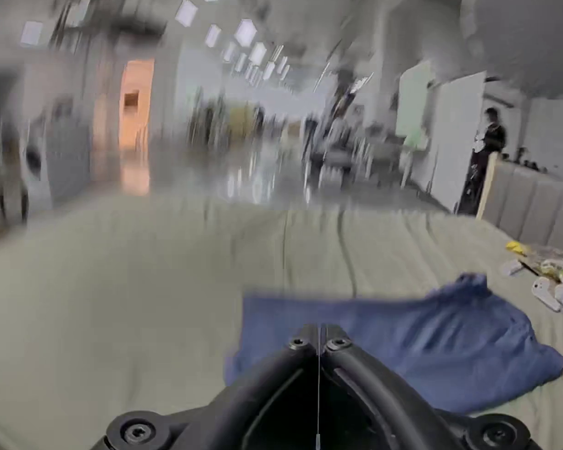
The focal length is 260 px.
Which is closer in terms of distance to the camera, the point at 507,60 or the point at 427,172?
the point at 507,60

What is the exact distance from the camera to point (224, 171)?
13.266ft

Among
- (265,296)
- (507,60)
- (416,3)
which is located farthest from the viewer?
(416,3)

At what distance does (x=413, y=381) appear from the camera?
336 millimetres

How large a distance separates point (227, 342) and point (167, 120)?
707.0cm

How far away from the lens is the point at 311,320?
1.547ft

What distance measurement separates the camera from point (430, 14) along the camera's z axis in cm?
424.3

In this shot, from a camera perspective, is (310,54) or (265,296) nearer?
(265,296)

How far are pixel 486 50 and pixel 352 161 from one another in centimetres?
319.8

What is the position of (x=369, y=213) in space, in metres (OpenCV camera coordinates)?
(0.380, -0.050, 1.091)

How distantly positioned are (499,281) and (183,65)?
7.857m

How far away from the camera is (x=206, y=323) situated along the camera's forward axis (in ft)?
1.459

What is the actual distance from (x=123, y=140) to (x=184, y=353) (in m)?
7.671

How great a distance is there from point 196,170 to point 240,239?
3561 millimetres

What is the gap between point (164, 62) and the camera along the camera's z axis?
5.650 meters

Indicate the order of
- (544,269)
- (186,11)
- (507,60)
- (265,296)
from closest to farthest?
(265,296) < (544,269) < (507,60) < (186,11)

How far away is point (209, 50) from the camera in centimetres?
585.2

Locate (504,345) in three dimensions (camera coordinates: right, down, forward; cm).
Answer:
(45.0, 26.4, 36.9)

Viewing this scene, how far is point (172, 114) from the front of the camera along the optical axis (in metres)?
6.106

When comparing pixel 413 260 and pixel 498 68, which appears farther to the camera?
pixel 498 68

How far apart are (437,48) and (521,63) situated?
5720 mm

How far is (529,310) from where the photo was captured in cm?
46.0

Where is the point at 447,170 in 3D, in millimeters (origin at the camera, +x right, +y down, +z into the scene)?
(2127, -695, 2856)
